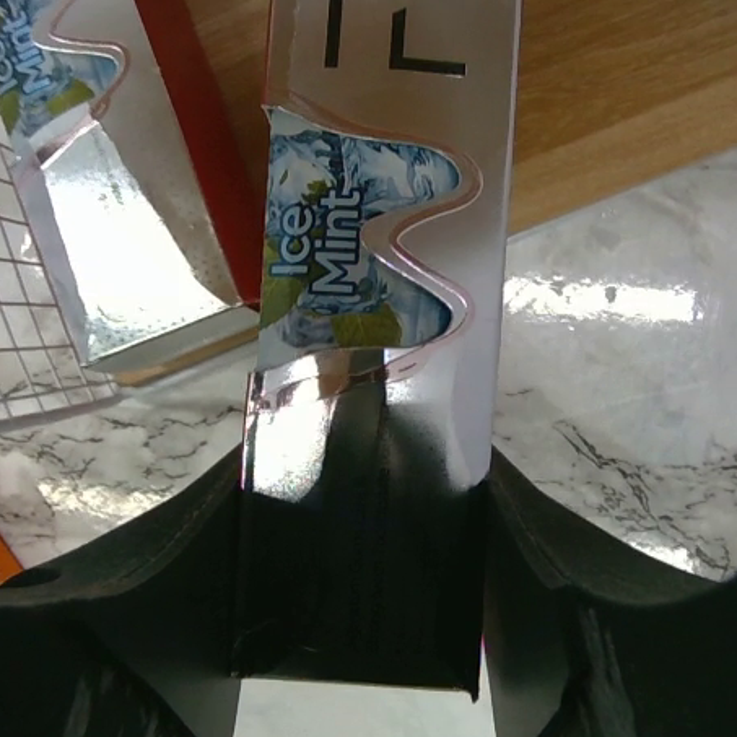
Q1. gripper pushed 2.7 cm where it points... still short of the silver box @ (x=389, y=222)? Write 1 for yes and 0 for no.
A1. 0

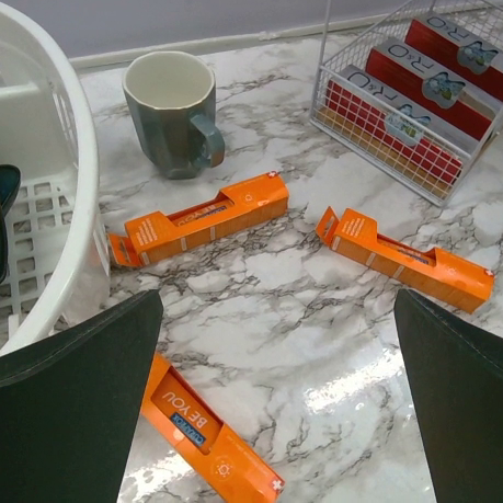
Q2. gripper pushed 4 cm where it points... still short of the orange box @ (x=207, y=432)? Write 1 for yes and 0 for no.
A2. 0

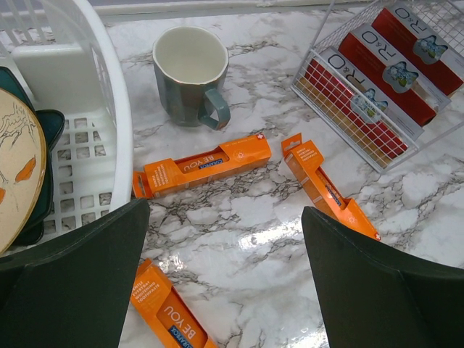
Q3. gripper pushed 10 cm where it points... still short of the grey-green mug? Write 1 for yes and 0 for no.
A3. 1

